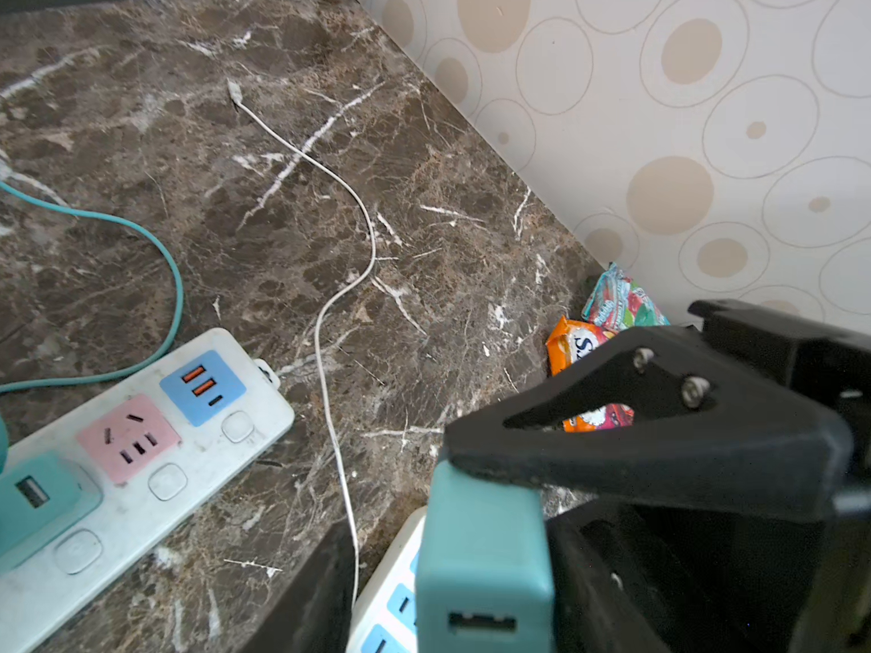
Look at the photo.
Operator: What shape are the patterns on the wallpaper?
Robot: The patterns on the wallpaper are circles.
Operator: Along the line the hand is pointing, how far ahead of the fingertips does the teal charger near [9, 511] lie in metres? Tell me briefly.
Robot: About 0.045 m, forward only.
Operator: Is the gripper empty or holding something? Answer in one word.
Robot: Holding
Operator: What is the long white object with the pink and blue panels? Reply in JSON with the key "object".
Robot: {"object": "power strip"}
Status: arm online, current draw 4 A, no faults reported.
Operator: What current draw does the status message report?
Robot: 4 A
